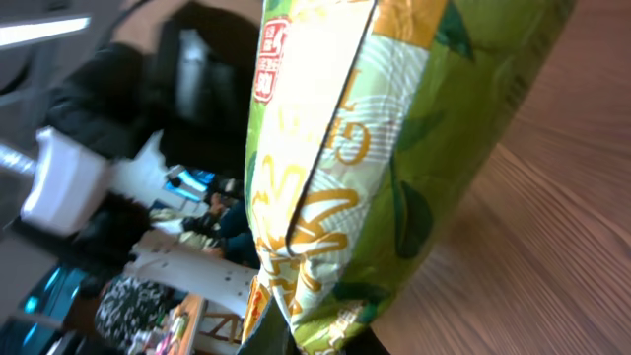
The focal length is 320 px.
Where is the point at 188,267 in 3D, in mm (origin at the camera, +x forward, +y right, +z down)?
(438, -170, 126)

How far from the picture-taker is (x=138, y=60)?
9.90 inches

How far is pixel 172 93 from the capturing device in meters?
0.214

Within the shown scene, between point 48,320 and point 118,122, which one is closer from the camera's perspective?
point 118,122

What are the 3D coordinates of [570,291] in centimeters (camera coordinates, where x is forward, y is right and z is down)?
(29.8, 24.3, 10.9)

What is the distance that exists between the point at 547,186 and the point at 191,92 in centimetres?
39.2

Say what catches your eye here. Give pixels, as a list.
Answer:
- bag (375, 148)

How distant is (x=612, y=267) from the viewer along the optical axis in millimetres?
281

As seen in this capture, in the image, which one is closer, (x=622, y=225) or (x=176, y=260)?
(x=622, y=225)

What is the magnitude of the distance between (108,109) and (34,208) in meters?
0.217

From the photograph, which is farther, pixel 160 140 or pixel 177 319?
pixel 177 319

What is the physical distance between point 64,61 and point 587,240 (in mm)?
3728

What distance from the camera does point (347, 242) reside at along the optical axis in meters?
0.067

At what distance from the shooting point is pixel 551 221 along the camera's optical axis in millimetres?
345

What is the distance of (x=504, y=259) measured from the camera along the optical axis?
369mm

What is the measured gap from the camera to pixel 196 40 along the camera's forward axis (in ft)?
0.614

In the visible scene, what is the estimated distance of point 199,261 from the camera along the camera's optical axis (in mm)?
447

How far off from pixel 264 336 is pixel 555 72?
0.542m
